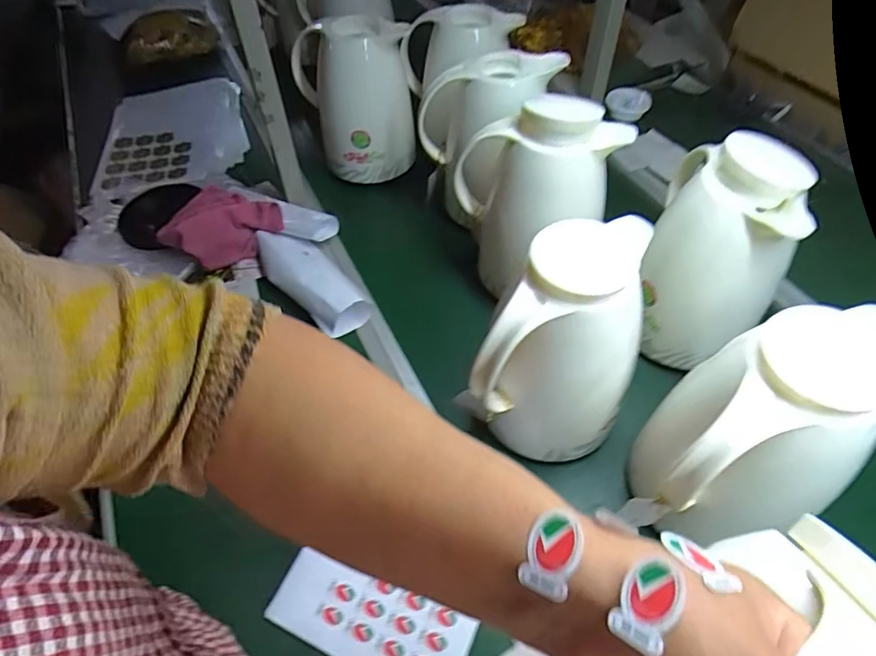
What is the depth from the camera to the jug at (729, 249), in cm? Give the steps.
Opposite edges: (778, 140), (655, 362)
Physical span parallel to the image plane ~ 28.9 cm
Apparent span = sqrt((778 - 655)**2 + (362 - 140)**2) = 254 px
Focal length ~ 530 px
Depth = focal length * physical span / apparent span = 530 * 28.9 / 254 = 60.3 cm
